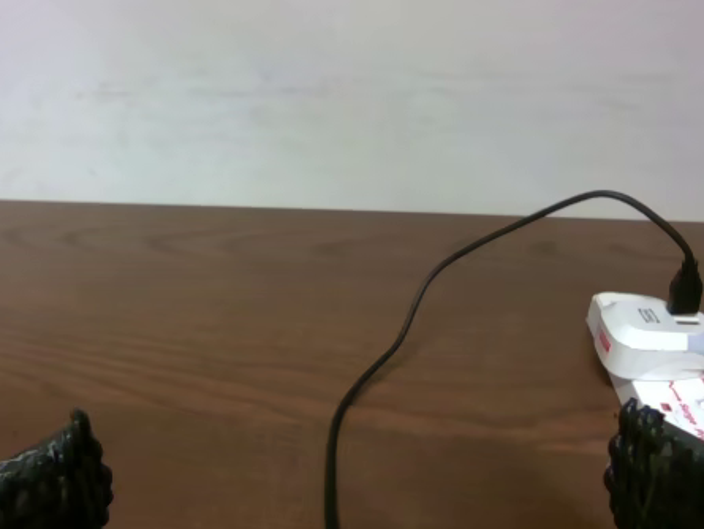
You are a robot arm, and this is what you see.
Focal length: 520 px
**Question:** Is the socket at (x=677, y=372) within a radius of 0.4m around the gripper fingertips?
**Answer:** Yes.

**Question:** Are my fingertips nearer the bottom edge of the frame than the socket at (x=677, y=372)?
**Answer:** Yes.

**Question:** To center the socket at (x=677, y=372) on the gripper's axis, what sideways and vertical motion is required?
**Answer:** 0.198m right, 0.106m down.

